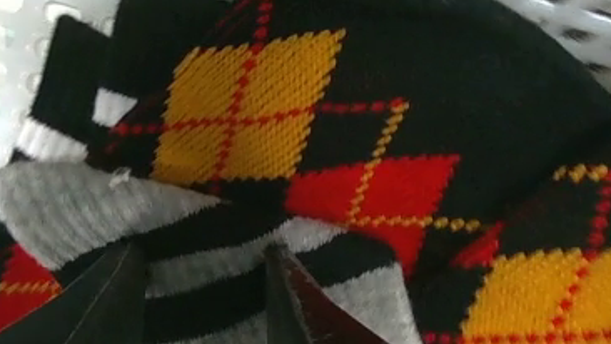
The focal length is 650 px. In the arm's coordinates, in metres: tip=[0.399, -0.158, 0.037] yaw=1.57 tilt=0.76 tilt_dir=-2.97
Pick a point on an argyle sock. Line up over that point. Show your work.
Argyle sock: pixel (371, 97)
Where the gripper would land: (203, 259)
Error right in the picture ≈ 0.036 m
Error up in the picture ≈ 0.037 m
Picture right, in the arm's axes = (cos(yaw), sin(yaw)) = (cos(1.57), sin(1.57)) = (0.001, 1.000)
Picture up, in the arm's axes = (-sin(yaw), cos(yaw)) = (-1.000, 0.001)
Move = error right · picture right + error up · picture up = 0.036 · (0.001, 1.000) + 0.037 · (-1.000, 0.001) = (-0.037, 0.036) m
Goal = tip + move = (0.399, -0.158) + (-0.037, 0.036) = (0.362, -0.122) m
Distance to move = √((-0.037)² + 0.036²) = 0.052 m
Already lined up (within 0.02 m)? 0.052 ≥ 0.02, so no
